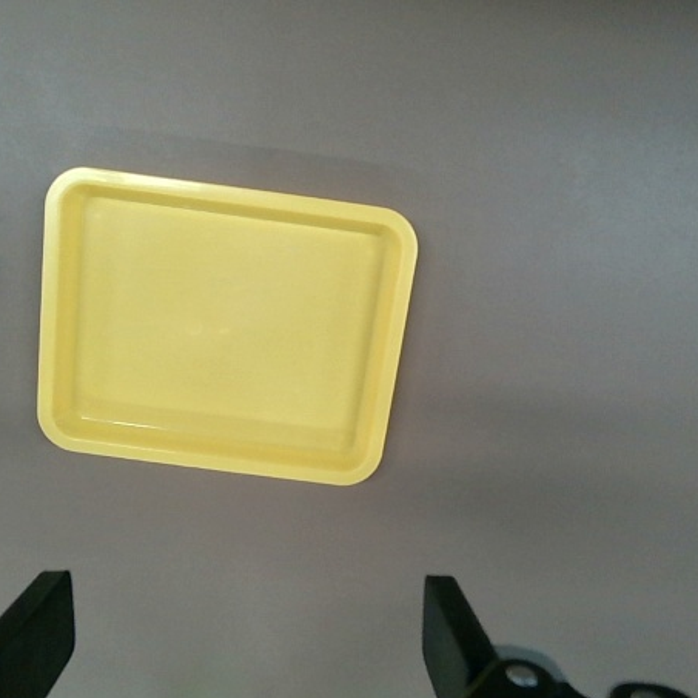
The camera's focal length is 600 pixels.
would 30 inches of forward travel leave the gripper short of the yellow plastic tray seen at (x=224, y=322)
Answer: Nope.
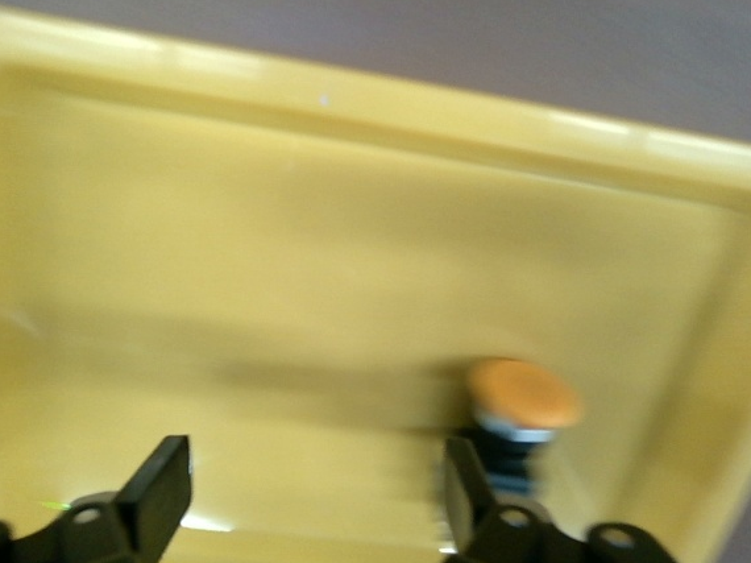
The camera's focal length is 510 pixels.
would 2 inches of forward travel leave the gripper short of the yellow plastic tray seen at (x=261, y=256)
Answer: Nope.
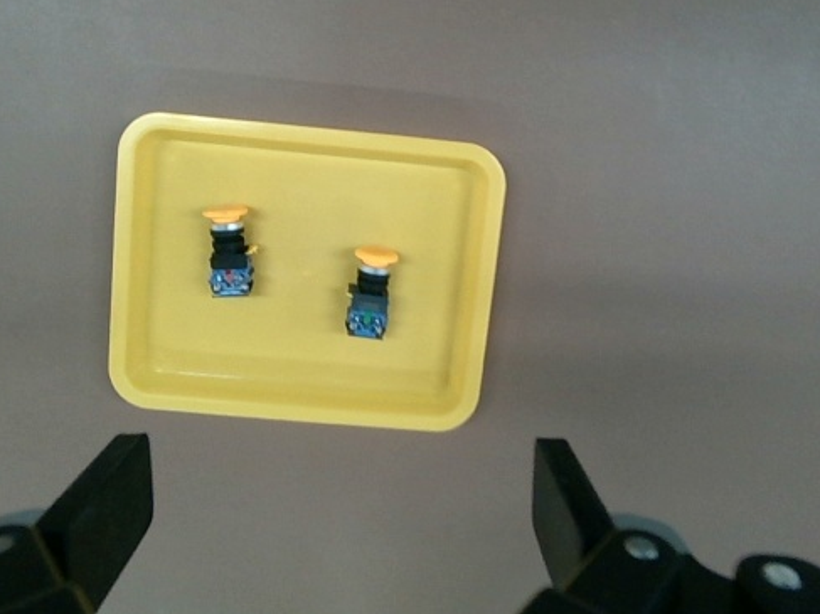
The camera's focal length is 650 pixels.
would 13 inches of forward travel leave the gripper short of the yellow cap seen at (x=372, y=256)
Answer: Yep.
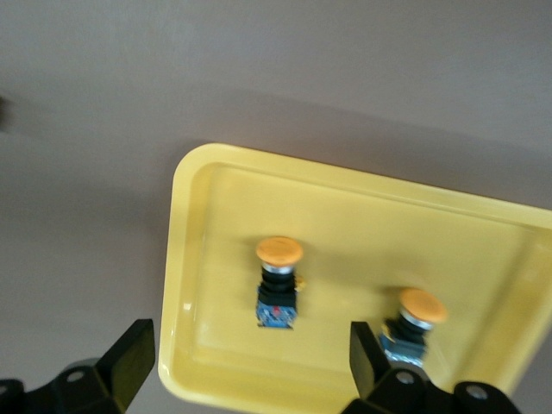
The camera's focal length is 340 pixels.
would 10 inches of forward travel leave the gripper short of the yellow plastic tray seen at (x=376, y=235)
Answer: Nope.
